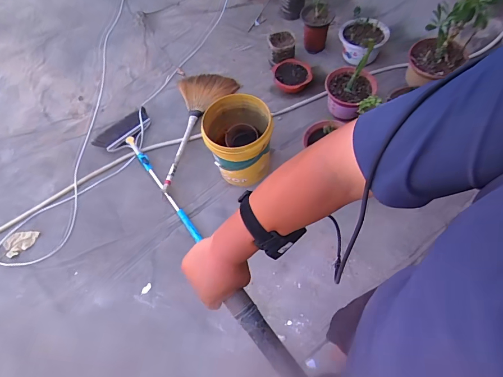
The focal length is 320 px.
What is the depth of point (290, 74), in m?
1.756
